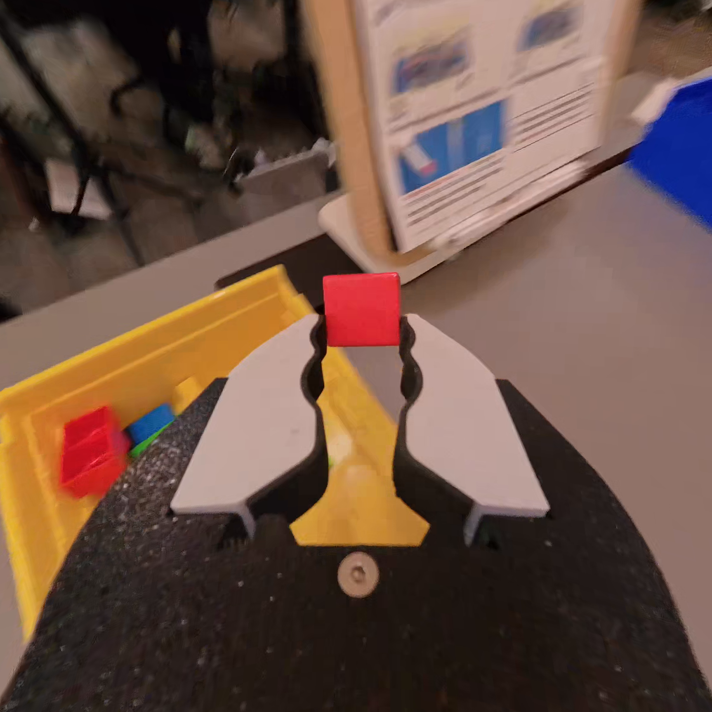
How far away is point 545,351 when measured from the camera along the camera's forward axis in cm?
36.7

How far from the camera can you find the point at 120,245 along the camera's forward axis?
136.8cm

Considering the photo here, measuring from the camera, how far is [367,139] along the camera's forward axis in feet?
0.74

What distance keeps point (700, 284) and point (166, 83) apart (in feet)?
6.25

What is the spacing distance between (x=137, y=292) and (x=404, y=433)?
1.348ft

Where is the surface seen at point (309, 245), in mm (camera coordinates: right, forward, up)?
(-58, 423, 144)

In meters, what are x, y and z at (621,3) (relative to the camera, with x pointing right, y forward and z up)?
(0.245, 0.290, 0.324)

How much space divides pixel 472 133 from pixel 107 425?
37.0 centimetres

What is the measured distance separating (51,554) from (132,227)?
1587mm

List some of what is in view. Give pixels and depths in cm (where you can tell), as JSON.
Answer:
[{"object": "blue box", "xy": [702, 156], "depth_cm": 43.4}, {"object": "yellow box", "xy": [144, 362], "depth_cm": 26.4}, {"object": "red cube", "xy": [360, 310], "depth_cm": 13.2}, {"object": "blue block", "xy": [151, 422]}]

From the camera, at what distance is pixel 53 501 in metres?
0.22

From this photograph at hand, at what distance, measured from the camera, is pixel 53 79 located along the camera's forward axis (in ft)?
6.17

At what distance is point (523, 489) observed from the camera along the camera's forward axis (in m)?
0.07

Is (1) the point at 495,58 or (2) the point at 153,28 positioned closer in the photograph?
(1) the point at 495,58

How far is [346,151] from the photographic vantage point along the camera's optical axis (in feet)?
0.74

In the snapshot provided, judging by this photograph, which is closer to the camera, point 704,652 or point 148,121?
point 704,652

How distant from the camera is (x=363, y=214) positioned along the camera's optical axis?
0.25 m

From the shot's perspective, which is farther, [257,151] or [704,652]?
[257,151]
